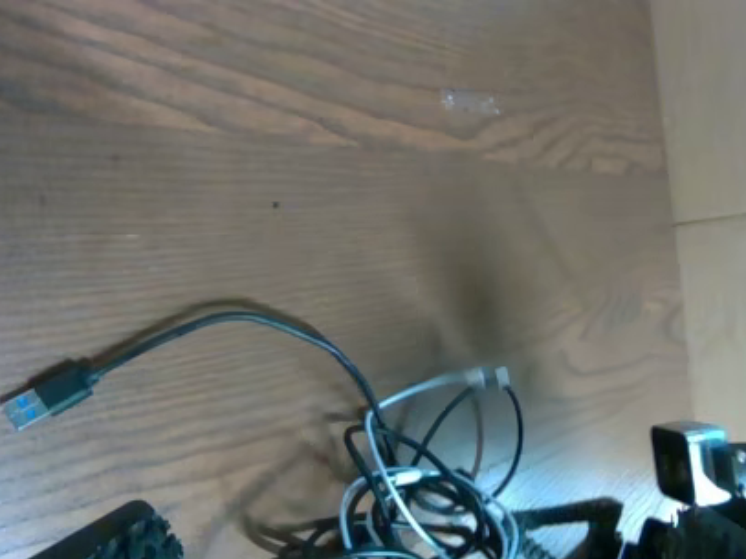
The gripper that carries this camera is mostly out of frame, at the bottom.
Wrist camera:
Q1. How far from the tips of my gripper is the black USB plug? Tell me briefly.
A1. 21 centimeters in a straight line.

